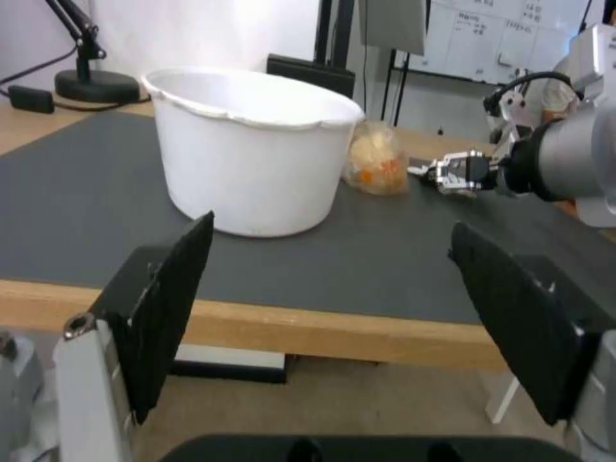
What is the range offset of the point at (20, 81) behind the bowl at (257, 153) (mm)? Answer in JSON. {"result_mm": 478}
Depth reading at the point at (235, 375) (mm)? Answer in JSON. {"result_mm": 1146}
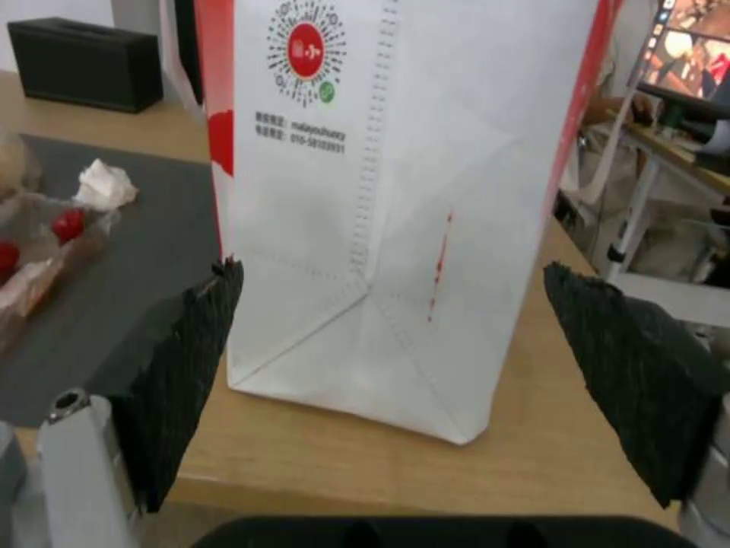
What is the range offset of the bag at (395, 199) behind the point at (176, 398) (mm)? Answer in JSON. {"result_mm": 135}
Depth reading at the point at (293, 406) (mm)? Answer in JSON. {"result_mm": 298}
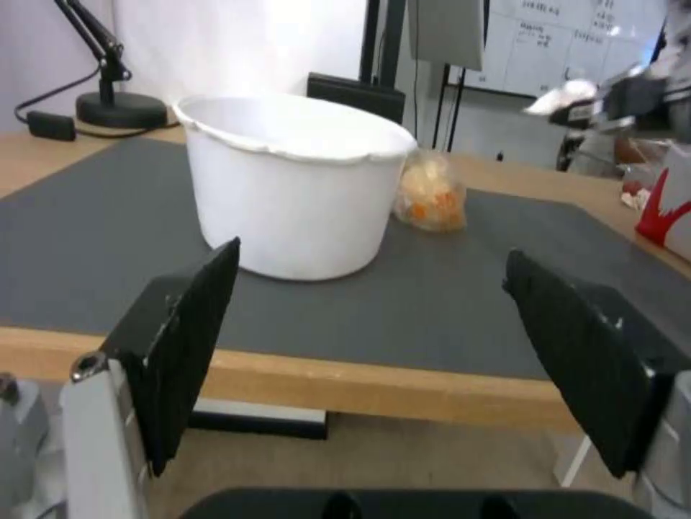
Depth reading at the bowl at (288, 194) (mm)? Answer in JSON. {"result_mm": 263}
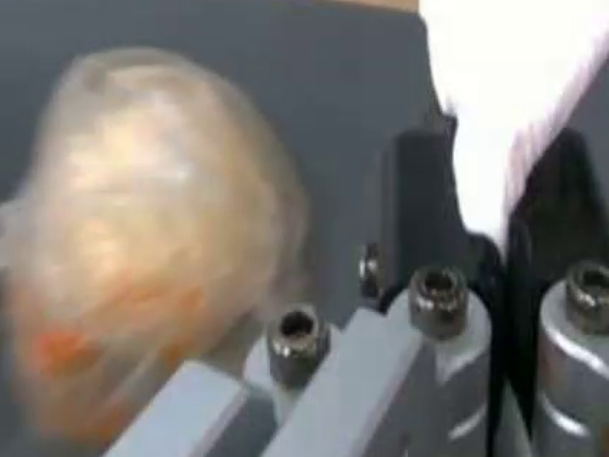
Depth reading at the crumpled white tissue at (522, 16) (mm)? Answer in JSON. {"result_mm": 116}
